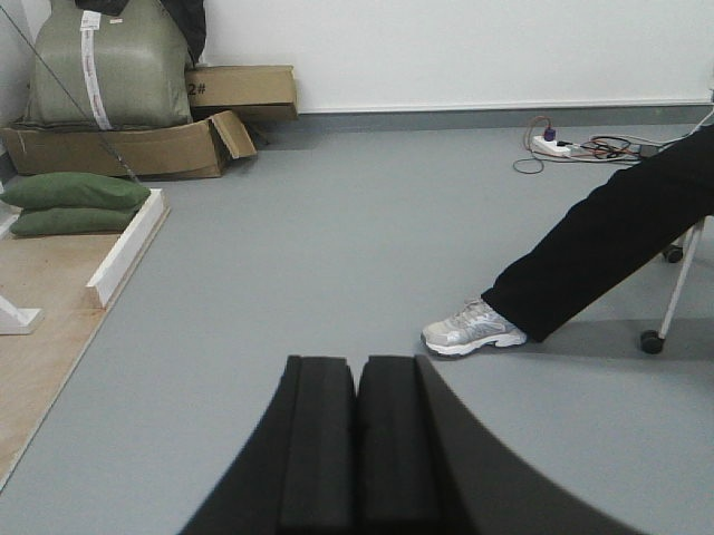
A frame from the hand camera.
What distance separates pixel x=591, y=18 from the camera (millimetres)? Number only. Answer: 2608
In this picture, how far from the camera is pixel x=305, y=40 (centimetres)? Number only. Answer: 265.5
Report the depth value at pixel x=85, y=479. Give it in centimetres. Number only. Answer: 115.1
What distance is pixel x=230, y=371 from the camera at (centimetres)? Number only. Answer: 141.2
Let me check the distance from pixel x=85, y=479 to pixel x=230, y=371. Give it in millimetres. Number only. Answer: 389
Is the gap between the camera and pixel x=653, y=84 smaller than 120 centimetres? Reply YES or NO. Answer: NO
